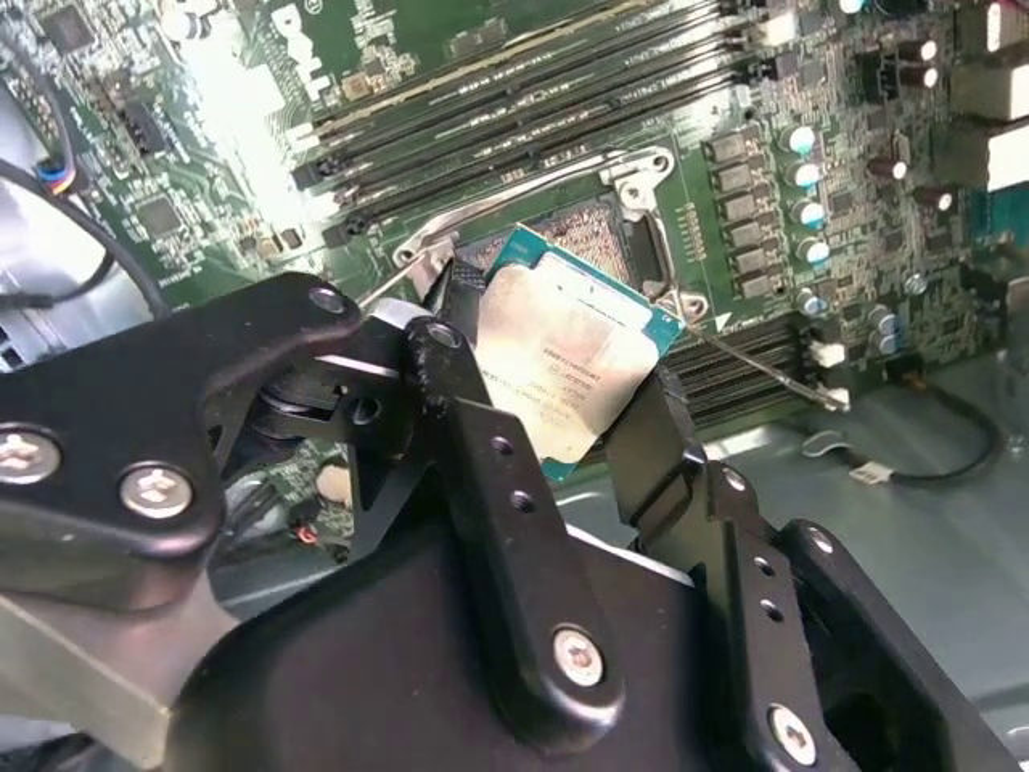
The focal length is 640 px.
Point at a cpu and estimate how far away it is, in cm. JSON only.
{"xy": [563, 362], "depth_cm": 14.5}
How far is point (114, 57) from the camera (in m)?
0.198
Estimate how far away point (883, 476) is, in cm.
22.8
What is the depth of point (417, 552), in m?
0.075
